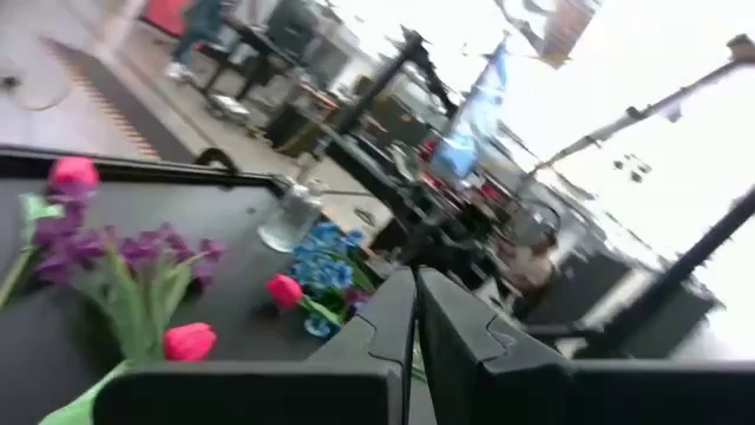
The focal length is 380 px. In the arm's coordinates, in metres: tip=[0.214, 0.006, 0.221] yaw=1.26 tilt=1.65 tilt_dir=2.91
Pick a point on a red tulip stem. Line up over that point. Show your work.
Red tulip stem: at (25, 254)
Where the gripper would land: below the picture
Offset right in the picture ≈ -0.184 m
Offset up in the picture ≈ 0.186 m
Picture right, in the arm's axes = (cos(yaw), sin(yaw)) = (cos(1.26), sin(1.26)) = (0.306, 0.952)
Picture up, in the arm's axes = (-sin(yaw), cos(yaw)) = (-0.952, 0.306)
Move = offset right × picture right + offset up × picture up = -0.184 × (0.306, 0.952) + 0.186 × (-0.952, 0.306) = (-0.233, -0.118) m
Target = tip + move = (0.214, 0.006) + (-0.233, -0.118) = (-0.019, -0.112) m
Distance to move = √((-0.233)² + (-0.118)²) = 0.261 m
Lined up already (within 0.02 m)? 0.261 ≥ 0.02, so no
